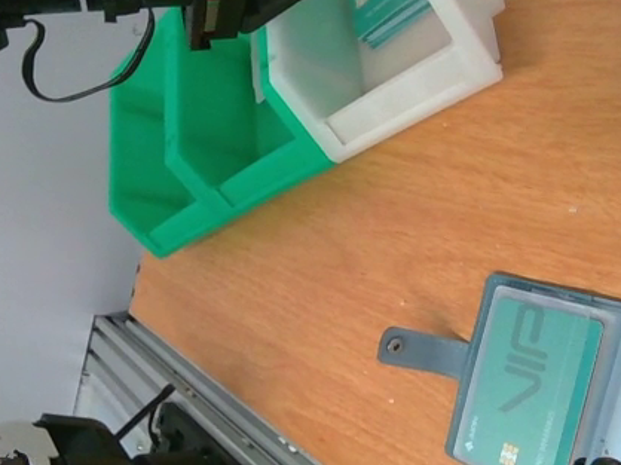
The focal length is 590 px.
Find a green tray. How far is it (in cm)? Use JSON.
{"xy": [201, 152], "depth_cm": 45.1}
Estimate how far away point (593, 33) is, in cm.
28.9
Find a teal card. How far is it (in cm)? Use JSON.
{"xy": [531, 379], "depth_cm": 28.3}
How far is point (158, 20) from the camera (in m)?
0.537
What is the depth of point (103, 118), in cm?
65.1
